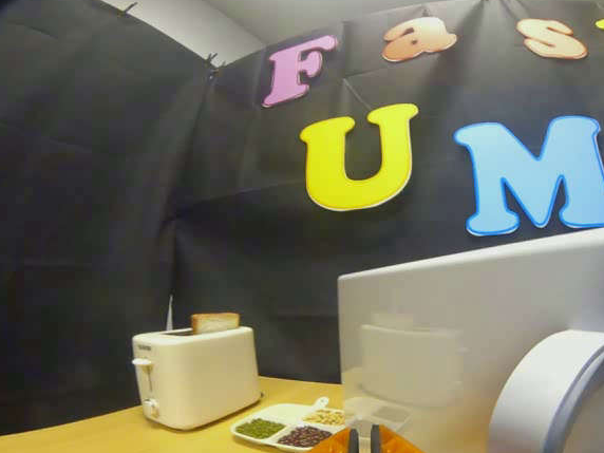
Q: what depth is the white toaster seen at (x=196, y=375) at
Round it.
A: Around 18 in.
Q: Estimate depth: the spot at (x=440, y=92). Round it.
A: Around 30 in.
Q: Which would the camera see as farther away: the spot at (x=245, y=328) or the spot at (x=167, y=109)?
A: The spot at (x=167, y=109).
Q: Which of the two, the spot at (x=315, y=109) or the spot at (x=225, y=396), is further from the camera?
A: The spot at (x=315, y=109).
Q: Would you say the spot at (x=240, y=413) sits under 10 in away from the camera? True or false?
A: False.
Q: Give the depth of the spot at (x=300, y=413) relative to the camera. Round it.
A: Around 18 in.
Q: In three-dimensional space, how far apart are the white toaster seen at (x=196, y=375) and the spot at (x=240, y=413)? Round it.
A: Around 5 in.
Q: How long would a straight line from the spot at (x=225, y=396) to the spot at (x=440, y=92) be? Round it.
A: Around 35 in.
